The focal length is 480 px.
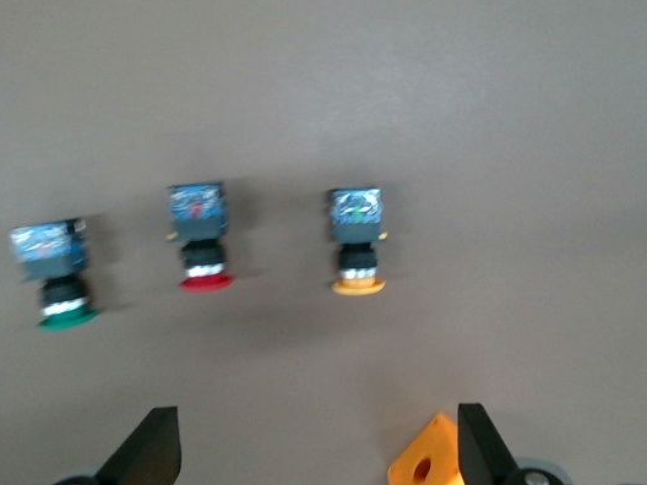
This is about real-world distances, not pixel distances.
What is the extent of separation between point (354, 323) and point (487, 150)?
173 millimetres

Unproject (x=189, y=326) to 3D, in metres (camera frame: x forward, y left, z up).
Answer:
(0.386, 0.107, -0.067)

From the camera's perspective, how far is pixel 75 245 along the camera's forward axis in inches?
13.98

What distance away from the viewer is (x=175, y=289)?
380 mm

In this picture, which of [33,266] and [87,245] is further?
[87,245]

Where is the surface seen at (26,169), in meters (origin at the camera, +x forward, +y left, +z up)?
(0.361, 0.220, 0.054)

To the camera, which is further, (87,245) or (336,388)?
(336,388)

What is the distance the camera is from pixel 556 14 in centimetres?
34.0

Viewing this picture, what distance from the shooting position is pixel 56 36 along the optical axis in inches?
13.51

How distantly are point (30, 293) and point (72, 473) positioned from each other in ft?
0.525

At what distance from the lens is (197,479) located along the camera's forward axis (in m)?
0.412

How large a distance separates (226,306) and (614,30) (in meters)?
0.367

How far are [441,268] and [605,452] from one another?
23.4 cm

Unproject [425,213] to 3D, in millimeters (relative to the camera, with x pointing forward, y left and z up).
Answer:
(370, -81, 23)

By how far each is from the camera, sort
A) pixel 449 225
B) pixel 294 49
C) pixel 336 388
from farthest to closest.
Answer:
pixel 336 388
pixel 449 225
pixel 294 49

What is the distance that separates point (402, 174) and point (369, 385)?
177 mm

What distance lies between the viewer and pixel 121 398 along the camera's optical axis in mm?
397

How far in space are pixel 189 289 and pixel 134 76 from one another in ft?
0.524

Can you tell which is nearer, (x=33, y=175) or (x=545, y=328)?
(x=33, y=175)

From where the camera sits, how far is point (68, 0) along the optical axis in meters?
0.339

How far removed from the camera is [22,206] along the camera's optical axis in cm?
36.6

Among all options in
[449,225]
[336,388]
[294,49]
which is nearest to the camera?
[294,49]

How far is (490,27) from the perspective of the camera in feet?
1.123
